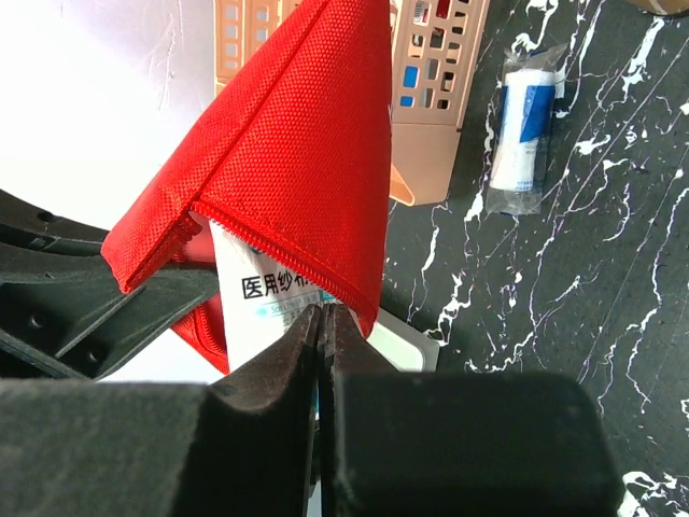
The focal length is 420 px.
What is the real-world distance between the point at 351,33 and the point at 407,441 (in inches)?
4.75

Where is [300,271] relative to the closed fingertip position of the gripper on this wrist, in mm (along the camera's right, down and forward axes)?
(-6, -14, -17)

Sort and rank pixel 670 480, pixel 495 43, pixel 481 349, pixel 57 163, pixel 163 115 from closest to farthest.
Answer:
pixel 670 480
pixel 495 43
pixel 481 349
pixel 57 163
pixel 163 115

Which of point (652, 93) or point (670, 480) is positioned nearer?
point (652, 93)

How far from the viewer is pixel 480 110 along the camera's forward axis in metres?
0.342

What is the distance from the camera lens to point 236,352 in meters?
0.149

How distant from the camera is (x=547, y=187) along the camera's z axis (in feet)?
1.017

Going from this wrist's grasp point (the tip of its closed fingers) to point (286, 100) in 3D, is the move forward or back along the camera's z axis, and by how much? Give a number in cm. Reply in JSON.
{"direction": "back", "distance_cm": 2.8}

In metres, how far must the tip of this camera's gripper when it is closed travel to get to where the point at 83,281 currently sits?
0.108

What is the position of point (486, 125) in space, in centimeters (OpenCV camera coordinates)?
(11.4, -11.1, 34.1)

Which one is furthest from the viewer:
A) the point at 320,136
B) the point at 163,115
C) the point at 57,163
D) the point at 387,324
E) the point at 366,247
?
the point at 163,115

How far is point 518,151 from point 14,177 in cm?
55.7

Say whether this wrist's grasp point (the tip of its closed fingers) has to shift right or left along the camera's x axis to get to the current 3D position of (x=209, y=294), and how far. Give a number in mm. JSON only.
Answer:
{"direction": "left", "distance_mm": 55}

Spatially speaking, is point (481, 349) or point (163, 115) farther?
point (163, 115)

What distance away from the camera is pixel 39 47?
18.29 inches

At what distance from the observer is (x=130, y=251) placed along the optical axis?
0.128 m

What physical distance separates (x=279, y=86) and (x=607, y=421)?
323mm

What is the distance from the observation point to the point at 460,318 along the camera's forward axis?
1.301 feet

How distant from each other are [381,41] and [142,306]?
15.1 cm

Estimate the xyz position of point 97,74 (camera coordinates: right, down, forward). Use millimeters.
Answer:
(-299, -226, 505)

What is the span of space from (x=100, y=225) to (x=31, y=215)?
1.464ft

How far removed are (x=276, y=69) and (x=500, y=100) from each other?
10.20 inches

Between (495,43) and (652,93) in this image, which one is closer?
(652,93)

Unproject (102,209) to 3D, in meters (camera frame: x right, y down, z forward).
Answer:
(-0.331, -0.072, 0.574)

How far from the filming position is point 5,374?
180mm

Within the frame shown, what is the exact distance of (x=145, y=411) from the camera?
0.032 metres

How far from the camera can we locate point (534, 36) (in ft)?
0.978
